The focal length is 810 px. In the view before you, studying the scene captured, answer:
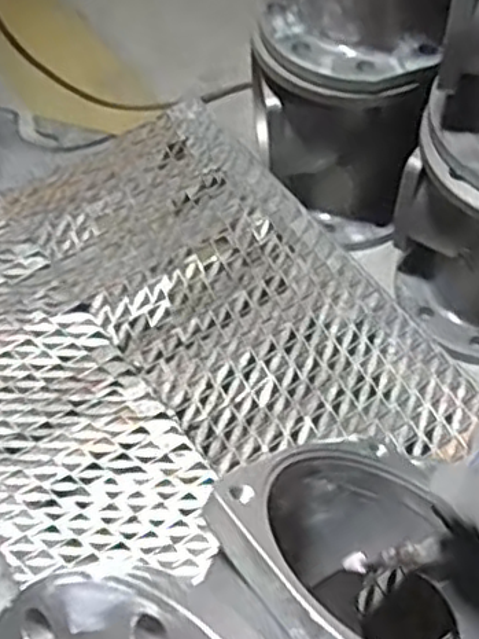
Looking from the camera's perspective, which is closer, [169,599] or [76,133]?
[169,599]

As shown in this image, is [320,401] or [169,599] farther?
[320,401]

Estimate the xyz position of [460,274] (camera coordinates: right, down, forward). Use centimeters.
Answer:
(24.6, -5.0, 88.9)

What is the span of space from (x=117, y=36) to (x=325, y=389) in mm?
709

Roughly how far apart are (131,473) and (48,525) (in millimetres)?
72

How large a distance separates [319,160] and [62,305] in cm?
37.1

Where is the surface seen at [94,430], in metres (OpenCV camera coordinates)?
(-0.118, 0.092, 0.672)

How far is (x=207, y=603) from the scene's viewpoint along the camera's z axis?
28.4cm

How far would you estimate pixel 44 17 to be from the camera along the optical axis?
3.831 feet

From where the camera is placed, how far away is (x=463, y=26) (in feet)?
2.134

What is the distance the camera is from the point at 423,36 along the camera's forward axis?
81.2 cm

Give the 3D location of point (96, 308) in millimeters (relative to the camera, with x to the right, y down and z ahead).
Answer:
(-127, -9, 742)

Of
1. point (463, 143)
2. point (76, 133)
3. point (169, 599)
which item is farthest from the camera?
point (76, 133)

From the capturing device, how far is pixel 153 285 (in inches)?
29.86

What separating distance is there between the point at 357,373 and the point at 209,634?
449mm

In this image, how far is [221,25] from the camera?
4.283ft

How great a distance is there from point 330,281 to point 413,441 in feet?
0.572

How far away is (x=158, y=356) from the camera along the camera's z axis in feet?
2.334

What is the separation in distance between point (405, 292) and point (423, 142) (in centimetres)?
23.1

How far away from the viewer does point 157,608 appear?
0.940ft

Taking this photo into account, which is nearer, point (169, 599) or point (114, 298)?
point (169, 599)

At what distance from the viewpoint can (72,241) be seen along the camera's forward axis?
0.785 meters

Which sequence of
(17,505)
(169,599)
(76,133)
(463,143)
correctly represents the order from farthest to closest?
1. (76,133)
2. (463,143)
3. (17,505)
4. (169,599)
